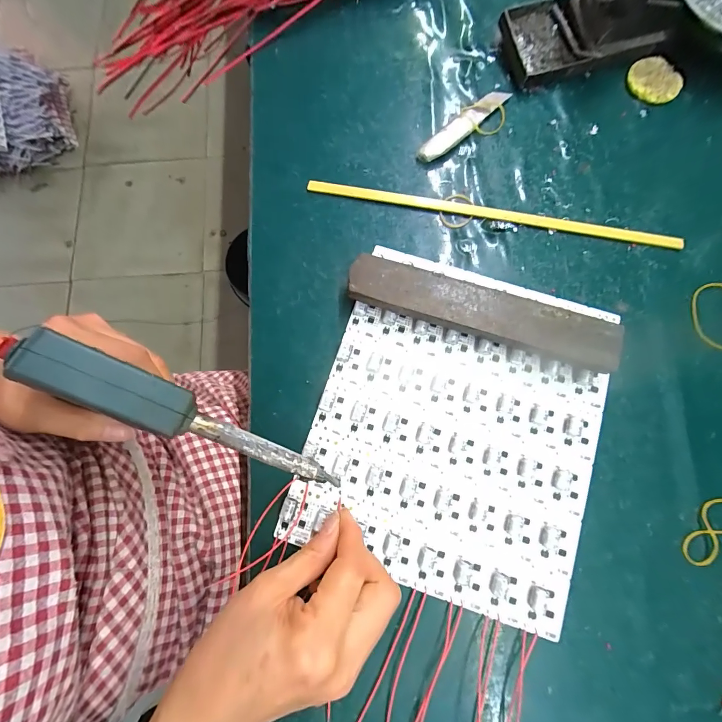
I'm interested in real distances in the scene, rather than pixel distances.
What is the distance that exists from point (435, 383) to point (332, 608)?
16.1 cm

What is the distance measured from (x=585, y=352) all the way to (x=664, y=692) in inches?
9.03

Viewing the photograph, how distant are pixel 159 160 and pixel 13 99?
0.434 metres

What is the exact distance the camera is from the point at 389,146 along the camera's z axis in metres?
0.328

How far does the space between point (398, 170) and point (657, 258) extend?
0.753 ft

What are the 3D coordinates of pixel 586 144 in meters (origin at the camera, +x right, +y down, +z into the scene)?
(0.203, -0.195, 0.326)

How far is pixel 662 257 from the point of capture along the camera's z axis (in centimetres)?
30.0

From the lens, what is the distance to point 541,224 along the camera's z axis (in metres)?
0.309

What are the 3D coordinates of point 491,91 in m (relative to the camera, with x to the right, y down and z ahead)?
(0.122, -0.250, 0.338)

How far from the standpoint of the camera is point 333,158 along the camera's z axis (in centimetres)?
32.5

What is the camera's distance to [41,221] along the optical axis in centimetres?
121.8

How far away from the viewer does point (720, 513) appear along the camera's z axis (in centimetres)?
25.9

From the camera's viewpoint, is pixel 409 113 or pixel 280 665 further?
pixel 409 113

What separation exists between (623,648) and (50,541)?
35.3 centimetres

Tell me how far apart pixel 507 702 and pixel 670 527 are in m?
0.164

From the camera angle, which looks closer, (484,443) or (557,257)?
(484,443)

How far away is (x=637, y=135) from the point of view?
329 mm

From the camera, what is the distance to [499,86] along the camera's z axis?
34.0 centimetres

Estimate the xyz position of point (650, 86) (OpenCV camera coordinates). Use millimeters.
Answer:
(265, -251, 332)

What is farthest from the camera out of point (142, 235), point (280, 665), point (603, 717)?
point (142, 235)

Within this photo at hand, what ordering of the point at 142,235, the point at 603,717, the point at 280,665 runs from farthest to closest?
1. the point at 142,235
2. the point at 603,717
3. the point at 280,665

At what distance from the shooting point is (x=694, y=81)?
0.334m

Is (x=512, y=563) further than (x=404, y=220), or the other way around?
(x=404, y=220)
